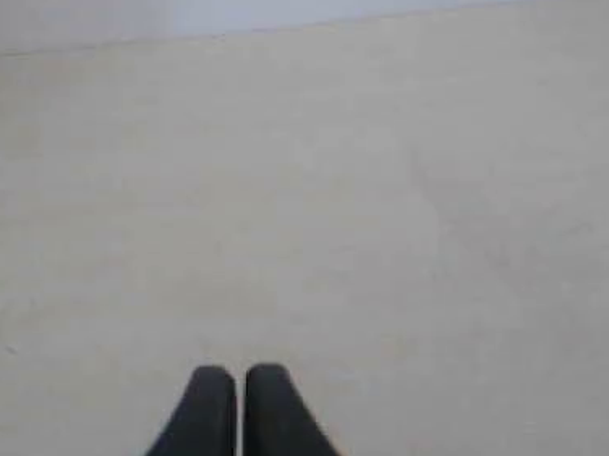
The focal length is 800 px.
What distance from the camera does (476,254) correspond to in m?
0.419

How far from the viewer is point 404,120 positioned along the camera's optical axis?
0.535 meters

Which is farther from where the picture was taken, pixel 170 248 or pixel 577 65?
pixel 577 65

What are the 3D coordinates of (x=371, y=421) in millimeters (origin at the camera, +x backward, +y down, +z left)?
(-335, 80, -27)

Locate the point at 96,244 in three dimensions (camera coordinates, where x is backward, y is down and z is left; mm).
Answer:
(-440, 10, 116)

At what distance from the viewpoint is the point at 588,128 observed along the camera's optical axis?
0.516m

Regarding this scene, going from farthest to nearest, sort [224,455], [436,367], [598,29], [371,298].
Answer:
1. [598,29]
2. [371,298]
3. [436,367]
4. [224,455]

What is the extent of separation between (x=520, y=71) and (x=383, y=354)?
0.990 feet

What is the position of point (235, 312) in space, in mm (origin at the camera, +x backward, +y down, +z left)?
(-390, 42, 34)

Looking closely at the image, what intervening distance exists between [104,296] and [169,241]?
2.06 inches

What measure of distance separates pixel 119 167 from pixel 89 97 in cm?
10.9

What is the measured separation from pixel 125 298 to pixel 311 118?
0.667 feet

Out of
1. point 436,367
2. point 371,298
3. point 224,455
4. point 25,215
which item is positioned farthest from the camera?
point 25,215

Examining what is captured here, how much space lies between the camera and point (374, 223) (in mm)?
444

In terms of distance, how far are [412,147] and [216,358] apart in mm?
208

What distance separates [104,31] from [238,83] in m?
0.147

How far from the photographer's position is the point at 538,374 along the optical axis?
1.160 feet

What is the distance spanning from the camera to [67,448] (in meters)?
0.329

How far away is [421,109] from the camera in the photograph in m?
0.548

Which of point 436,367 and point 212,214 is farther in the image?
point 212,214

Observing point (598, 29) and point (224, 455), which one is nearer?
point (224, 455)

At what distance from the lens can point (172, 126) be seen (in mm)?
545

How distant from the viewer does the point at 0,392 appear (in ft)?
1.165
